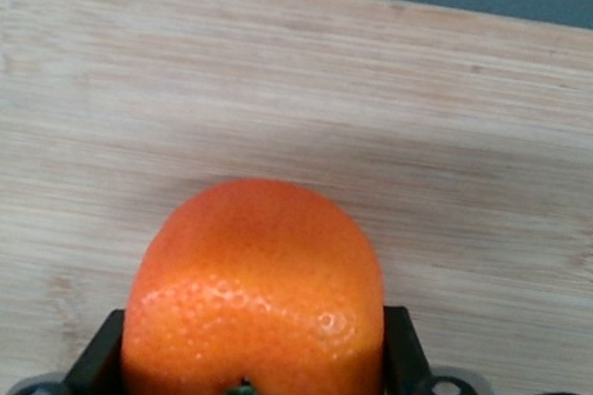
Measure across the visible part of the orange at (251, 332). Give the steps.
True span ≈ 5.7 cm
Edge pixels: (125, 332), (381, 332)
Span in the image = 381 - 125 = 256 px
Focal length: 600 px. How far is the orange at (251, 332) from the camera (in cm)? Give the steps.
Depth = focal length × true span / span in the image = 600 × 5.7 / 256 = 13.4 cm
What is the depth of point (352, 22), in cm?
16.1
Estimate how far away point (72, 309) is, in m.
0.185
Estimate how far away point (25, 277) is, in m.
0.184
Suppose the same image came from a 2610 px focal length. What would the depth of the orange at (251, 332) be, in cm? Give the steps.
Depth = focal length × true span / span in the image = 2610 × 5.7 / 256 = 58.1 cm
